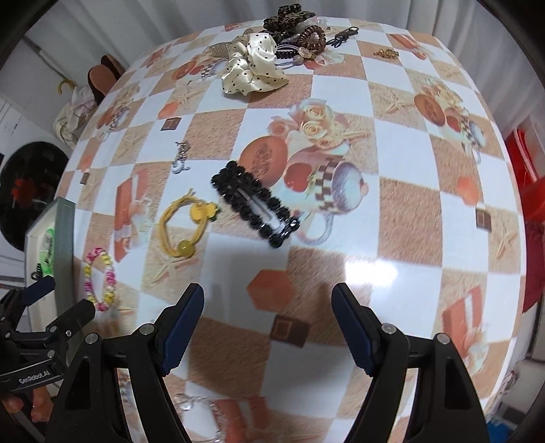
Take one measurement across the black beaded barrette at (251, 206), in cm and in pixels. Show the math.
Physical span ≈ 3.0 cm
Edges: (241, 217), (268, 189)
Span in pixels = sqrt((268 - 241)^2 + (217 - 189)^2) = 39 px
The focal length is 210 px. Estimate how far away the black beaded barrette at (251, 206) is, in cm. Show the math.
Distance = focal length * physical span / span in pixels = 210 * 3.0 / 39 = 16.2 cm
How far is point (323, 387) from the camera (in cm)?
12.1
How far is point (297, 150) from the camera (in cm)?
16.8
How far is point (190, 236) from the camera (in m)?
0.17
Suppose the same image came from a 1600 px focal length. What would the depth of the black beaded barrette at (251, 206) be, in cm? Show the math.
Distance = focal length * physical span / span in pixels = 1600 * 3.0 / 39 = 123.1 cm
